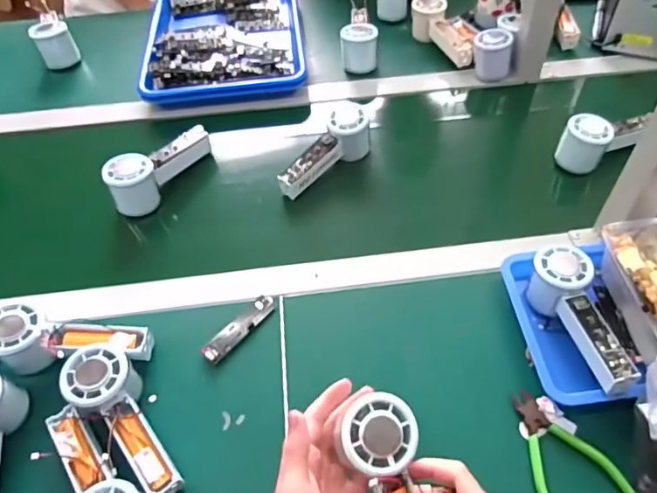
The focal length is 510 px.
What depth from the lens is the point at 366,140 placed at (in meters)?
0.714

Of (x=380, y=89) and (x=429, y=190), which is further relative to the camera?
(x=429, y=190)

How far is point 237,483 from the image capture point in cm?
48.3

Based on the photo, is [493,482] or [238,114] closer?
[493,482]

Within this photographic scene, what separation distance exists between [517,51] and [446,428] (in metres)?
0.558

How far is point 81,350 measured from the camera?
0.496 metres

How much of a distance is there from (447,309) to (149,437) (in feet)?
1.095

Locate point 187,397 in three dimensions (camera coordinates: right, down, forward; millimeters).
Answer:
(-138, 148, 514)

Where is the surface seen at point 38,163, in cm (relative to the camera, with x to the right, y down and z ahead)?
(-86.1, -24.7, 159.0)

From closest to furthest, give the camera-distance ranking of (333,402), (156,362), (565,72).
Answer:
(333,402) < (156,362) < (565,72)

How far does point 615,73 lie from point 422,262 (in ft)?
1.729

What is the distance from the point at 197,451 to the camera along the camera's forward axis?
48.6 cm

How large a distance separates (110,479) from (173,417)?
0.079 m

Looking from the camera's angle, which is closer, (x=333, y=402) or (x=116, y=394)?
(x=333, y=402)

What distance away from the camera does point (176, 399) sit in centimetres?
51.2

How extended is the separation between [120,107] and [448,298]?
56.2 cm

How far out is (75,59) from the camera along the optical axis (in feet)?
2.931

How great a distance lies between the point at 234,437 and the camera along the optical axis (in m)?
0.499

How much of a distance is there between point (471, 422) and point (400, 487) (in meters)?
0.186

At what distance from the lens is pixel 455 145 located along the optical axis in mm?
1398

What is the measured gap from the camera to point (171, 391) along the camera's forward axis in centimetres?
51.7

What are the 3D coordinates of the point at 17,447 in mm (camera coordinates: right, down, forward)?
(-295, 191, 507)

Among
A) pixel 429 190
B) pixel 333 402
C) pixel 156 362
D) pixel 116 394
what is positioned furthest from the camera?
pixel 429 190
